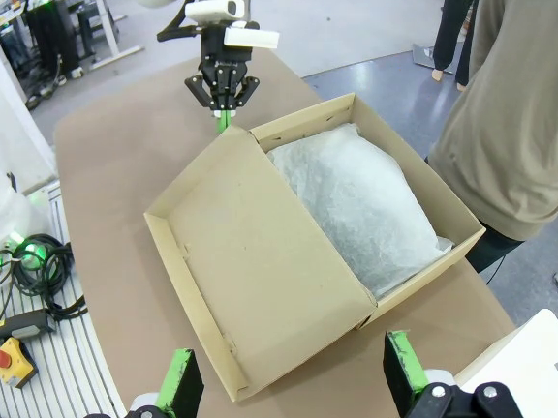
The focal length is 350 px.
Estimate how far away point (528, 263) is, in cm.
154.3
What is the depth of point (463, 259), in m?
0.564
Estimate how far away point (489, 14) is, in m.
0.442
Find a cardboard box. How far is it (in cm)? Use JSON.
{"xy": [269, 293], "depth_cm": 46.4}
